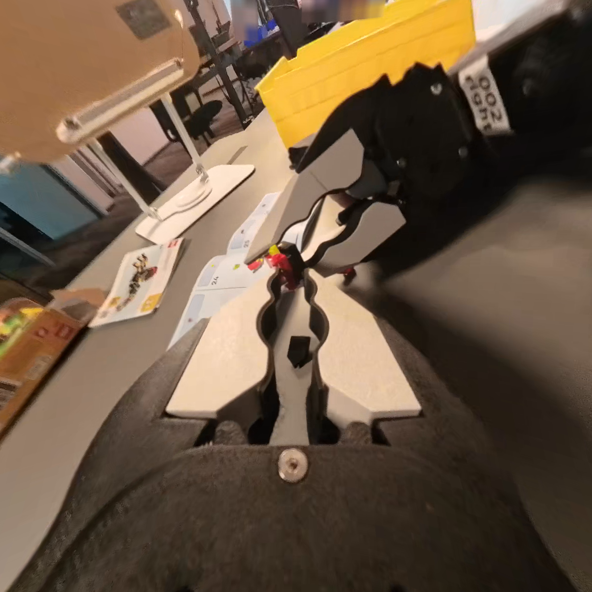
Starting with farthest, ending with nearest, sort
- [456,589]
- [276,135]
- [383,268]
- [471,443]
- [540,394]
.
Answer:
[276,135] > [383,268] > [540,394] > [471,443] > [456,589]

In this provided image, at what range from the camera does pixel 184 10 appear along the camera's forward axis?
13.549 ft

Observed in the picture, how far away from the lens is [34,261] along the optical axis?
332.0 cm

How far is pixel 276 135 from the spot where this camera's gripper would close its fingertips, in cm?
51.4

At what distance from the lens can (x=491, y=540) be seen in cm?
4.1

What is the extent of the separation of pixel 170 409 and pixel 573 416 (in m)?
0.170

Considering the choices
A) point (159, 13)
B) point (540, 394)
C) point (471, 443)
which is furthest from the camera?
point (159, 13)

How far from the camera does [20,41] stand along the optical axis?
0.282 m

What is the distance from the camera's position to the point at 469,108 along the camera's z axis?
0.145 metres

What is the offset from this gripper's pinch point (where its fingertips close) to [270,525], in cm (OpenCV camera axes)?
(-0.5, 5.4, -11.0)

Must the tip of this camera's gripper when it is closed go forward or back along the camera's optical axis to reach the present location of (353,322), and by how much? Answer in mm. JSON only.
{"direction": "back", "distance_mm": 58}

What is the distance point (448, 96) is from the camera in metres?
0.144

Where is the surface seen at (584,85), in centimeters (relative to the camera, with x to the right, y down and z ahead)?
(9.6, -7.0, 8.3)

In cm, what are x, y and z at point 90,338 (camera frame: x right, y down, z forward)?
(-25.3, 5.2, 30.5)

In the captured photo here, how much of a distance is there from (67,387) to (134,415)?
0.292 meters

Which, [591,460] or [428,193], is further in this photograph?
[428,193]

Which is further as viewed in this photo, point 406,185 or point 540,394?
point 406,185

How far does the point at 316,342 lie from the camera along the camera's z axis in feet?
0.618

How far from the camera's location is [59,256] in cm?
310.6

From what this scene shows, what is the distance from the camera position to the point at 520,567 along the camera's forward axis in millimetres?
39

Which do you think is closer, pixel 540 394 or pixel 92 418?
pixel 540 394

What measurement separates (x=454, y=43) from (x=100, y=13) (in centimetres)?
46.4

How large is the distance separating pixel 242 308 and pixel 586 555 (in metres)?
0.157

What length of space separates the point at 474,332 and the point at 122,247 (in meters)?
0.540

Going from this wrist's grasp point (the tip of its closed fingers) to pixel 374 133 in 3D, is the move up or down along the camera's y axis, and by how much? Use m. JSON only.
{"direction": "up", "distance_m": 0.081}

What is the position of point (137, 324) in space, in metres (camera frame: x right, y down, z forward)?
(-0.185, 0.033, 0.289)

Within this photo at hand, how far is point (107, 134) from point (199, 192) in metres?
2.319
